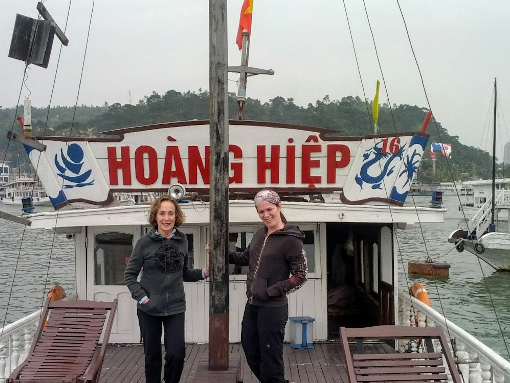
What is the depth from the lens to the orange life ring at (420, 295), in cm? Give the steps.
Edge pixels: (408, 291), (430, 304)
Physical span across the line of sight ≈ 30.6 cm
Apparent span = sqrt((430 - 408)^2 + (304 - 291)^2) = 26 px
Focal length ≈ 560 px
Depth = focal length * physical span / apparent span = 560 * 30.6 / 26 = 659.1 cm
